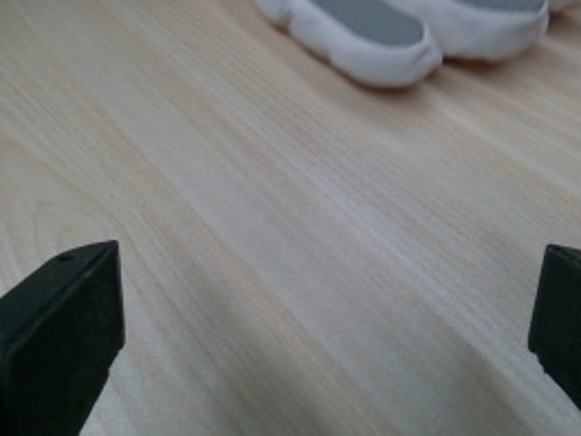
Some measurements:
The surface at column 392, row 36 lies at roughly 14.9 cm from the camera.
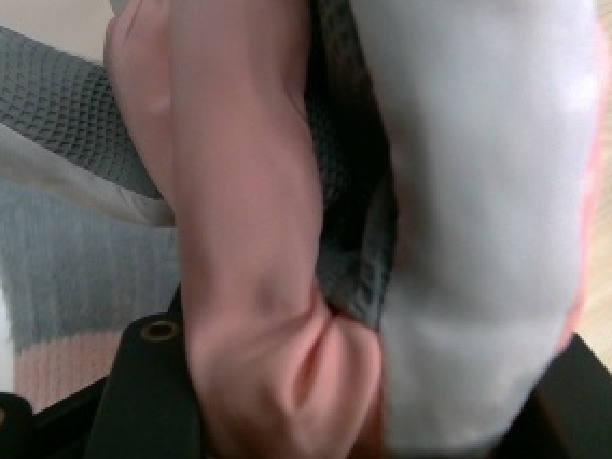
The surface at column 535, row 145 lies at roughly 5.2 cm from the camera.
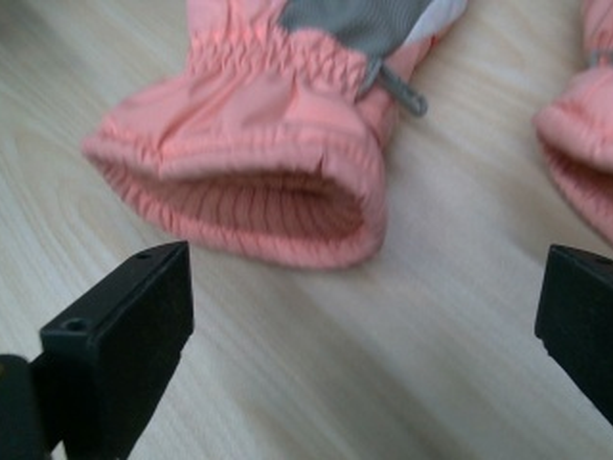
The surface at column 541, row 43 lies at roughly 17.4 cm from the camera.
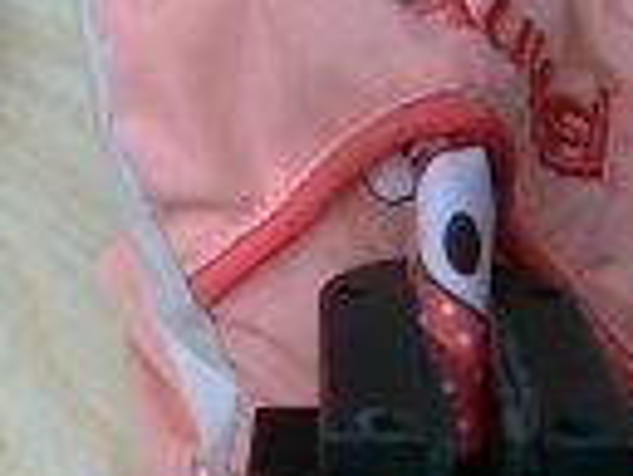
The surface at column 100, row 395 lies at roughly 15.2 cm from the camera.
